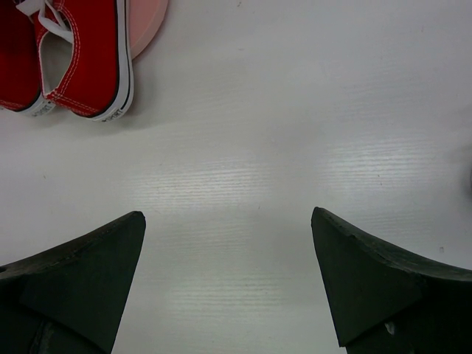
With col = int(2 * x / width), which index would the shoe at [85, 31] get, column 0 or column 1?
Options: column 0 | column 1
column 0

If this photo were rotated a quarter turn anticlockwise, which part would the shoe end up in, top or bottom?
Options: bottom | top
bottom

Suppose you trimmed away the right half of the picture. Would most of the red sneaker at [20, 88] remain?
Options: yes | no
yes

